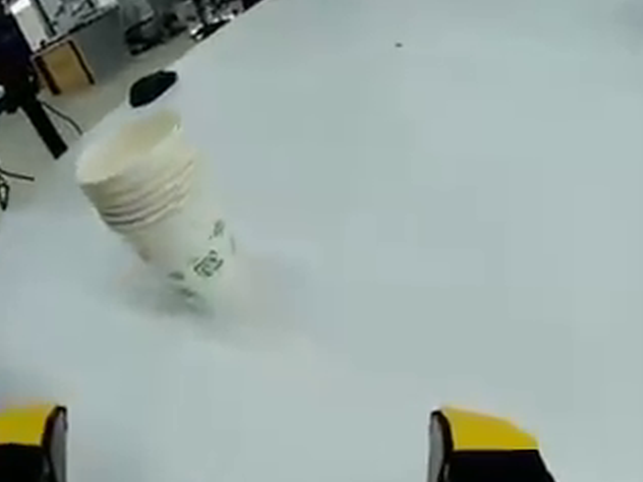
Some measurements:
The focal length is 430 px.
Prompt: What's the camera depth reading for the spot at [19, 153]?
a) 256.4 inches b) 123.3 inches c) 59.3 inches
Response: b

Prompt: which one is more distant the spot at [289, 78] or the spot at [125, 448]
a) the spot at [125, 448] b) the spot at [289, 78]
Response: b

Prompt: Relative to the camera, is the spot at [462, 241] farther off than the spot at [60, 33]?
a) No b) Yes
Response: a

